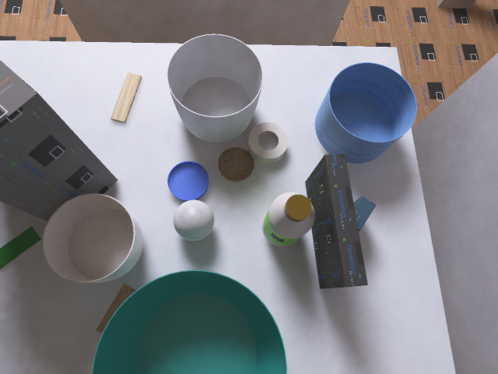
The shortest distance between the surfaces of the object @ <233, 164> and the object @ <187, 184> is 0.7 in.
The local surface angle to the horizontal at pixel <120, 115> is 1°.
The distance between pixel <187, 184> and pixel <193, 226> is 3.6 in.
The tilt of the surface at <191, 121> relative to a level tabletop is 86°.
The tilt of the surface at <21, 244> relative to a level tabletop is 0°.
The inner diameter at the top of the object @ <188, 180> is 2.3 in.
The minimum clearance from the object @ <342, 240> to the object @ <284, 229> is 0.6 in.
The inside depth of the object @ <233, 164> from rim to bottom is 0.4 in.
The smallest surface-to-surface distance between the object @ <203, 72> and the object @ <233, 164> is 0.6 in.
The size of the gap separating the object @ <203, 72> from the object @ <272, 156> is 0.4 in.
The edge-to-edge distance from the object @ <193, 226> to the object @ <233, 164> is 2.1 in.
